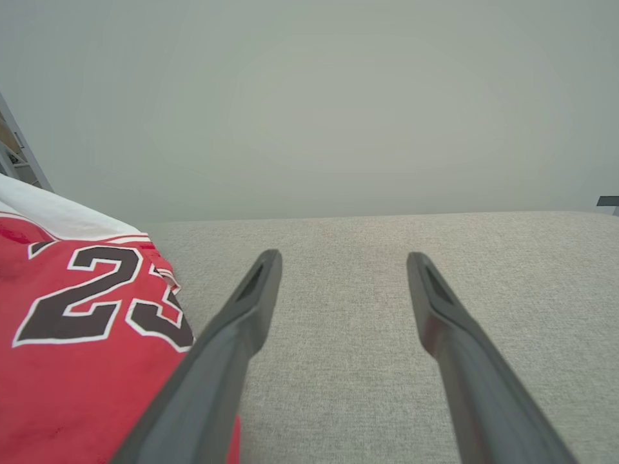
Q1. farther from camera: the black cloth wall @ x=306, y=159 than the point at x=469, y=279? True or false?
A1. This photo doesn't show any black cloth wall.

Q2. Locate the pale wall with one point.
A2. x=333, y=96

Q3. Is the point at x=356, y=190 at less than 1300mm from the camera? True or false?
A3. true

